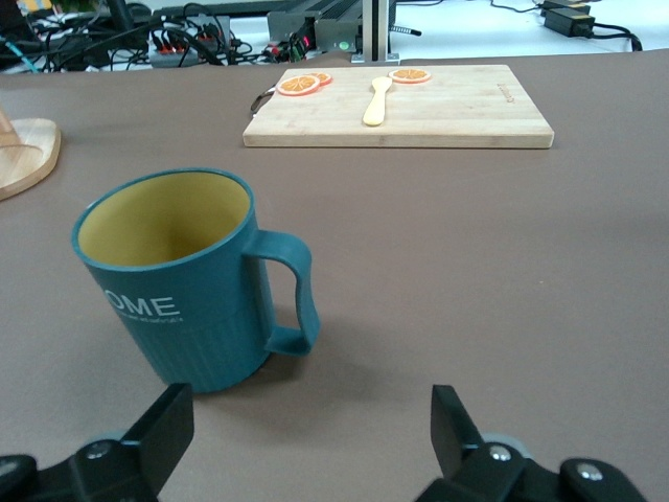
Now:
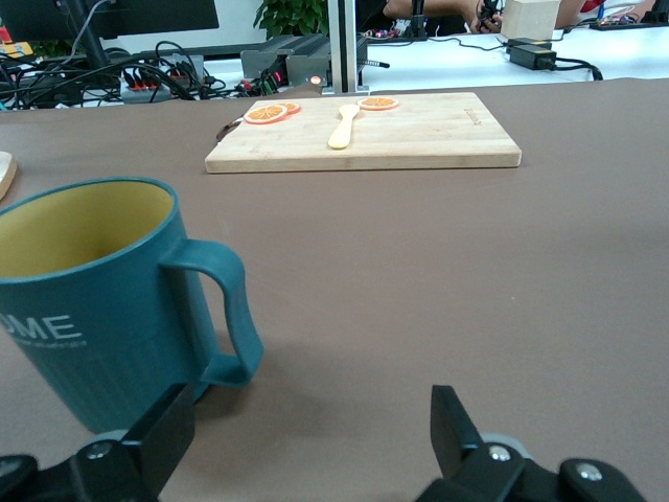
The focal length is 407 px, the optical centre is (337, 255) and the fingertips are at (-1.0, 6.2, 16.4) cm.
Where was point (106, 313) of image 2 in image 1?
[200, 296]
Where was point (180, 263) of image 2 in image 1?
[259, 253]
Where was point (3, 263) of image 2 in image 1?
[101, 250]
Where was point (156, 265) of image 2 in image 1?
[240, 255]
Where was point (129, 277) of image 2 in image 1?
[219, 267]
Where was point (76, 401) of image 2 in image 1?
[166, 364]
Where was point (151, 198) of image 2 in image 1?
[226, 190]
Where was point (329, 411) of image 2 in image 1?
[377, 379]
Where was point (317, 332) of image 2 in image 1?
[361, 307]
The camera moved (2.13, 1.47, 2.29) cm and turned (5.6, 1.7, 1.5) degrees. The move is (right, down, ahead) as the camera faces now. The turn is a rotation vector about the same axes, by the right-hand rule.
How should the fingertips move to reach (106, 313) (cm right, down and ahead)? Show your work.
In image 1: (200, 296)
Lens distortion: small
Corrected for the turn = (200, 296) rotated by (-5.6, -1.7, -1.5) degrees = (186, 341)
Disparity in x = 186 - 106 = 80 px
Pixels from centre = 186 - 337 = -151 px
Depth = (focal length * move right - pixels from centre * move ahead) / disparity = (407 * 2.13 - (-151) * 2.29) / 80 = (866.91 - (-345.79)) / 80 = 1212.7 / 80 = 15.2 cm
Right of the camera = (x - centre x) * depth / focal length = (106 - 337) * 15.2 / 407 = -8.6 cm
Down from the camera = (y - centre y) * depth / focal length = (313 - 255) * 15.2 / 407 = 2.2 cm
From the fingertips = (right, down, depth) - fingertips = (-8.6, 2.2, 15.2) - (-1.0, 6.2, 16.4) = (-7.6, -4.0, -1.2) cm
Is that point where the fingertips would close? no
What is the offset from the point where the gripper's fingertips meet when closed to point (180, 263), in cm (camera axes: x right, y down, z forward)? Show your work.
In image 1: (259, 253)
Lens distortion: small
Corrected for the turn = (259, 253) rotated by (-5.6, -1.7, -1.5) degrees = (247, 295)
Disparity in x = 247 - 180 = 67 px
Pixels from centre = 247 - 337 = -90 px
Depth = (focal length * move right - pixels from centre * move ahead) / disparity = (407 * 2.13 - (-90) * 2.29) / 67 = (866.91 - (-206.1)) / 67 = 1073.01 / 67 = 16.0 cm
Right of the camera = (x - centre x) * depth / focal length = (180 - 337) * 16.0 / 407 = -6.2 cm
Down from the camera = (y - centre y) * depth / focal length = (263 - 255) * 16.0 / 407 = 0.3 cm
From the fingertips = (right, down, depth) - fingertips = (-6.2, 0.3, 16.0) - (-1.0, 6.2, 16.4) = (-5.2, -5.9, -0.4) cm
Is that point where the fingertips would close? no
